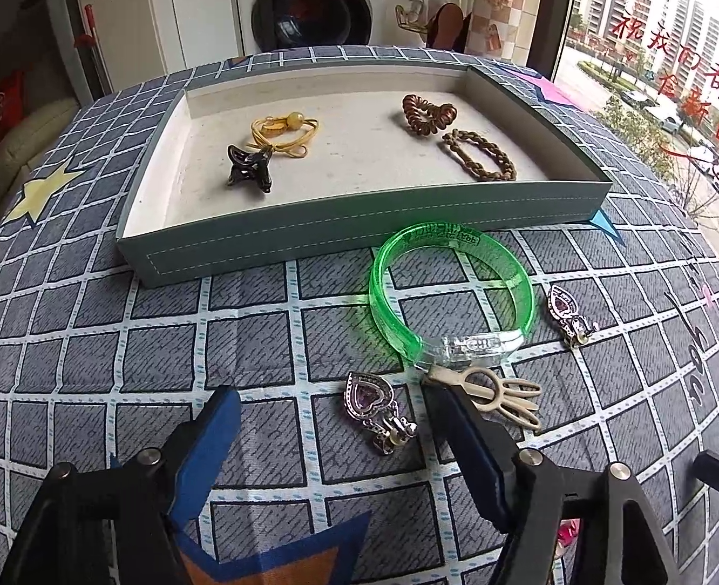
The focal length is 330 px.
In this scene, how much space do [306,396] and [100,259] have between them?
0.155m

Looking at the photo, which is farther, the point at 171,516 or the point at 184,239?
the point at 184,239

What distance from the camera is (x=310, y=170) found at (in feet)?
0.642

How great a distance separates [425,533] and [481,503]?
0.036 m

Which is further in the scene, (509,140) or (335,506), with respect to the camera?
(509,140)

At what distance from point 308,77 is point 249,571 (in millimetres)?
345

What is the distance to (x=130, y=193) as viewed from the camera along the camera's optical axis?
136 millimetres

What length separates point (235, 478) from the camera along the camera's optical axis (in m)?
0.100

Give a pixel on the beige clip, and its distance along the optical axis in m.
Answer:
(490, 392), 0.120 m

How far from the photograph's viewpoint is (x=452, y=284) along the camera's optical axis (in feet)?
0.506

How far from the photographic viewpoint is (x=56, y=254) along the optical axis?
0.158 meters

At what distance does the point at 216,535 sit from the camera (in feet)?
0.285

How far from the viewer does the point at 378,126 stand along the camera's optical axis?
0.235 meters

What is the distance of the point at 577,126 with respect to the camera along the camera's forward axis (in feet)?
0.985

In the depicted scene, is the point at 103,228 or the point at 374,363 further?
the point at 103,228

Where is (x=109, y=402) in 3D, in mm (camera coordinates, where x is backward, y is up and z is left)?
(-110, -48, 109)

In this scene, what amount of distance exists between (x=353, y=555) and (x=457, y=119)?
30.4cm

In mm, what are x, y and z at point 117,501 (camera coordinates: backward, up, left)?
(-51, -49, 56)
